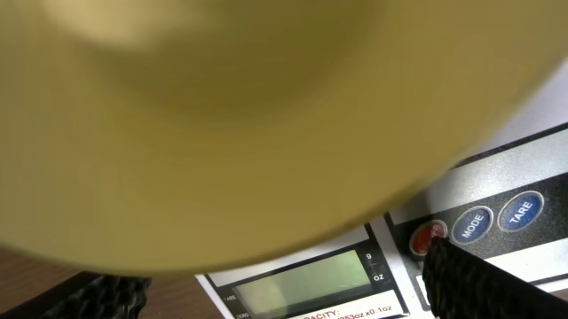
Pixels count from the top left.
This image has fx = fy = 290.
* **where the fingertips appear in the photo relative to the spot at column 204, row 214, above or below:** Below
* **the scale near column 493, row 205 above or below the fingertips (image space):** Above
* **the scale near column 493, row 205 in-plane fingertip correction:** Right: 6.8 cm, up: 1.9 cm
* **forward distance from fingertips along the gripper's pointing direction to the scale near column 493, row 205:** 0.6 cm
